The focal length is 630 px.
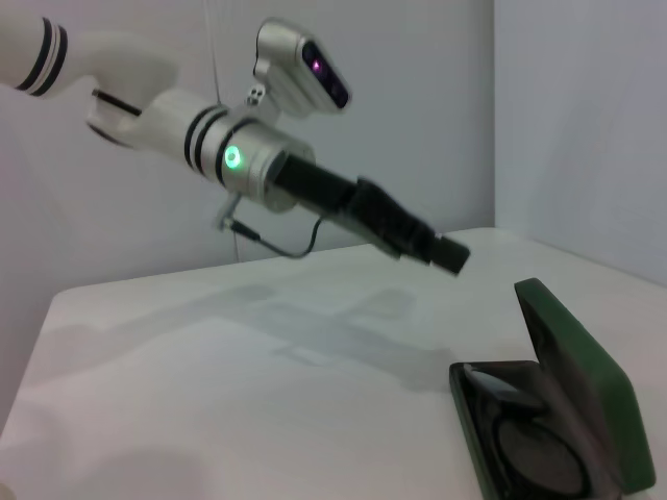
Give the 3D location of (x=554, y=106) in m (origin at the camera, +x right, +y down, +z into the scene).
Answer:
(0.243, -0.165, 0.721)

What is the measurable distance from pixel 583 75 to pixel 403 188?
27.0 cm

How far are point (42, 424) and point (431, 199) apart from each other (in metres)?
0.582

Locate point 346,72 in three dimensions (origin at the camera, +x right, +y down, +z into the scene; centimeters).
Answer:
(0.8, -22.1, 78.0)

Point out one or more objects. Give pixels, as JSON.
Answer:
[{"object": "case", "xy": [584, 385]}, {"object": "glasses", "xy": [530, 450]}]

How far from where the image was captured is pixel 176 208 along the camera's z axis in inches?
29.96

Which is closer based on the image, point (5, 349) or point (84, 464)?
point (84, 464)

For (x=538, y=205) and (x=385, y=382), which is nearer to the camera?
(x=385, y=382)

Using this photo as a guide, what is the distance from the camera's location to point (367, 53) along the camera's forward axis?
0.780m

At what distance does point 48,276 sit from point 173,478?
439 millimetres

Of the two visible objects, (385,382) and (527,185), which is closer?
(385,382)

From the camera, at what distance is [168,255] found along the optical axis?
2.539 feet

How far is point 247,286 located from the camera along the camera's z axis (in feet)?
2.299

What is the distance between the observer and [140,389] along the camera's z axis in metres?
0.487

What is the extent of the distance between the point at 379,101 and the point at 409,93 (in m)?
0.041

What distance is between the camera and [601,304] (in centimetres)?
61.8

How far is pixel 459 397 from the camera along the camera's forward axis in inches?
17.33

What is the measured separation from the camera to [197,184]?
2.497ft
